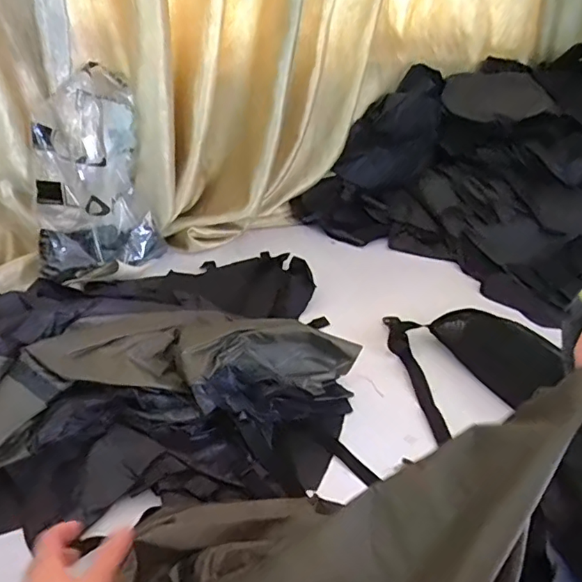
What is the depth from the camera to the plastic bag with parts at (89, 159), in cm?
92.2
